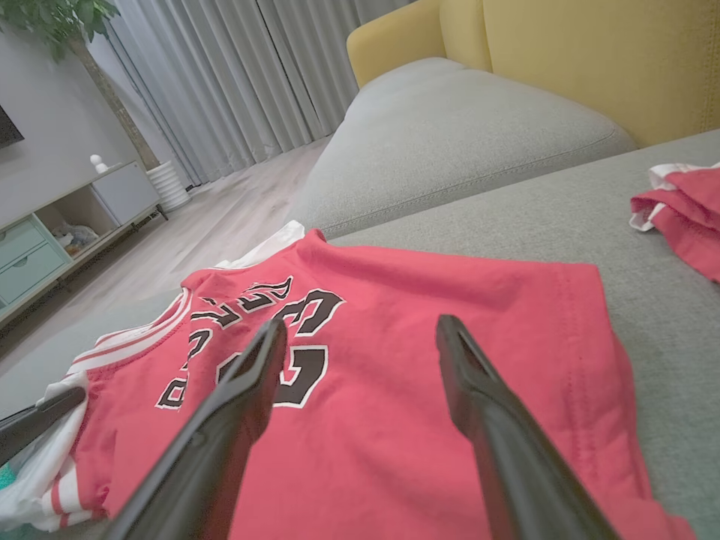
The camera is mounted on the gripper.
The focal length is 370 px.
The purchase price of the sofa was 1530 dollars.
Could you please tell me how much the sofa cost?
1530 dollars
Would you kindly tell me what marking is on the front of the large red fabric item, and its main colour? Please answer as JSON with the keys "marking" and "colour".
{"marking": "lettering and numerals with a white outline", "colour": "black"}
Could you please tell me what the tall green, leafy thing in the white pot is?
It is a potted plant.
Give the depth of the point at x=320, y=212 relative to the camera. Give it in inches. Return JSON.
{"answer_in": 24.0}
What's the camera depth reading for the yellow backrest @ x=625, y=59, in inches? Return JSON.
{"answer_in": 20.9}
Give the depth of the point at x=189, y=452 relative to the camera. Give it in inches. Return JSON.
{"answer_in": 2.5}
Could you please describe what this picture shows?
A red sports jersey lies on a grey and yellow sofa in front of dark gripper fingers, with a low cabinet, a potted plant and curtains in the background.
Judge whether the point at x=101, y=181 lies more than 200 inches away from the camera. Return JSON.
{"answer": false}
